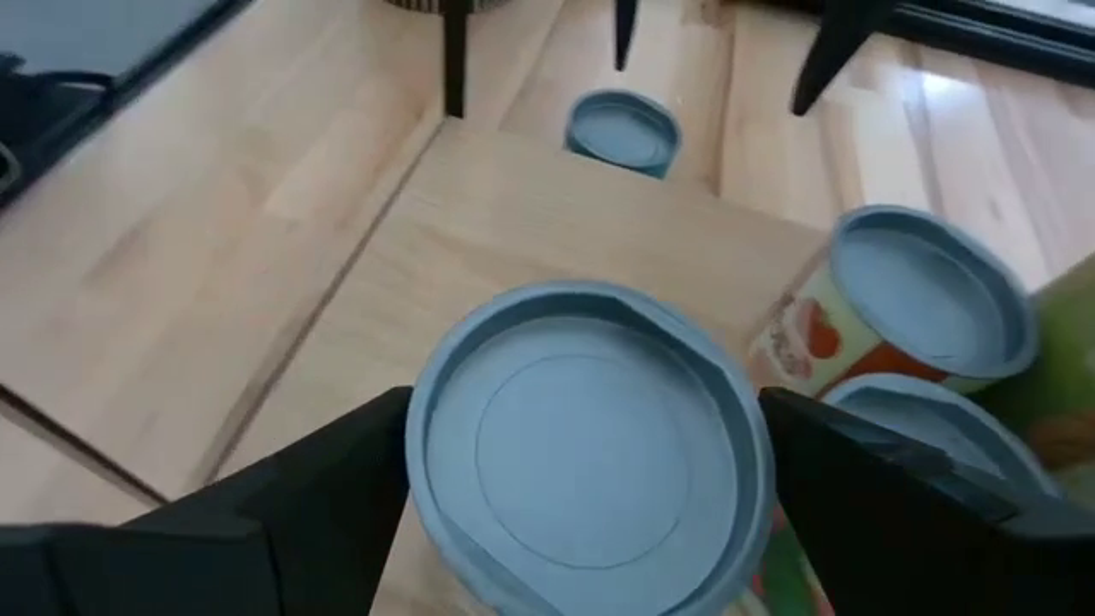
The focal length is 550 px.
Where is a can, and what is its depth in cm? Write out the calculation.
Position in the image: (591, 467)
Edges: (406, 448), (769, 448)
Apparent size = 769 - 406 = 363 px
Actual size ≈ 6.3 cm
Distance from the camera = focal length · actual size / apparent size = 550 · 6.3 / 363 = 9.5 cm
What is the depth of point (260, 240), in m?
0.259
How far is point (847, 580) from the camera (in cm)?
8.2
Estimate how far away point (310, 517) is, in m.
0.067
